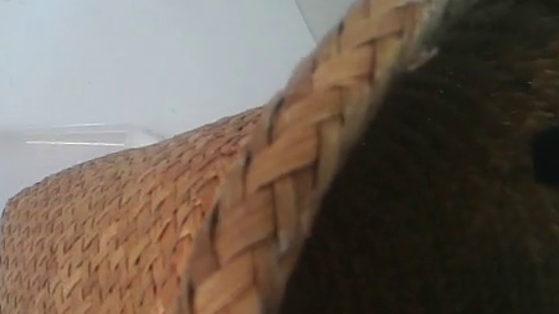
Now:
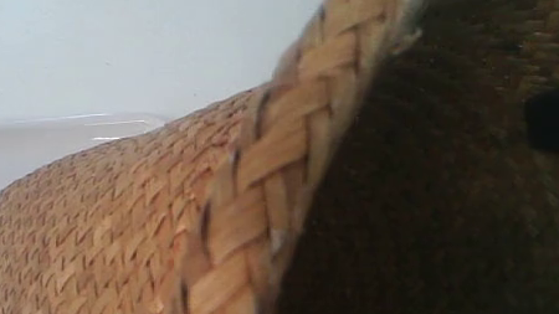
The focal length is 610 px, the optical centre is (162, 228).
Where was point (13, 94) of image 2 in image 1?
[10, 106]
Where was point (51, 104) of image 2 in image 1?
[44, 115]
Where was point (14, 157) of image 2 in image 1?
[10, 159]
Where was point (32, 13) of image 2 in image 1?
[29, 36]
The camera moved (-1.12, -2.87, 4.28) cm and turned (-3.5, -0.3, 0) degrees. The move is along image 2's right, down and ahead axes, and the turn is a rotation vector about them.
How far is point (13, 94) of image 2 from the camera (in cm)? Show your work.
In image 1: (10, 106)
Lens distortion: small
Corrected for the turn = (10, 106) rotated by (3.5, 0.3, 0) degrees = (11, 67)
Shift in y = 67 - 94 = -27 px
Pixels from centre = 67 - 228 = -161 px
Depth = (focal length * move down - pixels from centre * move ahead) / shift = (610 * (-2.87) - (-161) * 4.28) / (-27) = (-1750.7 - (-689.08)) / (-27) = -1061.62 / (-27) = 39.3 cm
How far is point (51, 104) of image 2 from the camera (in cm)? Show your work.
In image 1: (44, 115)
Lens distortion: small
Corrected for the turn = (44, 115) rotated by (3.5, 0.3, 0) degrees = (46, 76)
Shift in y = 76 - 104 = -28 px
Pixels from centre = 76 - 228 = -152 px
Depth = (focal length * move down - pixels from centre * move ahead) / shift = (610 * (-2.87) - (-152) * 4.28) / (-28) = (-1750.7 - (-650.56)) / (-28) = -1100.14 / (-28) = 39.3 cm
